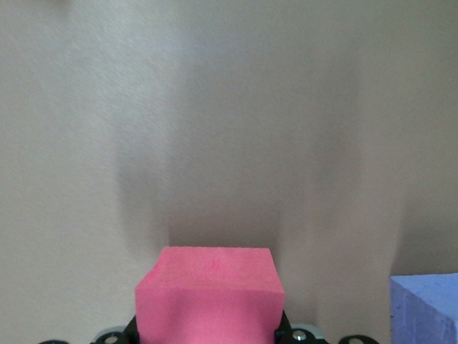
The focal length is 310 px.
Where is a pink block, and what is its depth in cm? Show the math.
Pixel: (209, 302)
Endpoints: (136, 314), (281, 314)
Span in the image = 281 − 136 = 145 px
Real span ≈ 5.6 cm
Depth = focal length × real span ÷ span in the image = 310 × 5.6 ÷ 145 = 12.0 cm
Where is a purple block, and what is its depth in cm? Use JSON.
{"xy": [437, 309], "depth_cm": 15.5}
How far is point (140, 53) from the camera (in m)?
0.177
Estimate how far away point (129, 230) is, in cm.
18.2
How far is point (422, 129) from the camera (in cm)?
19.6
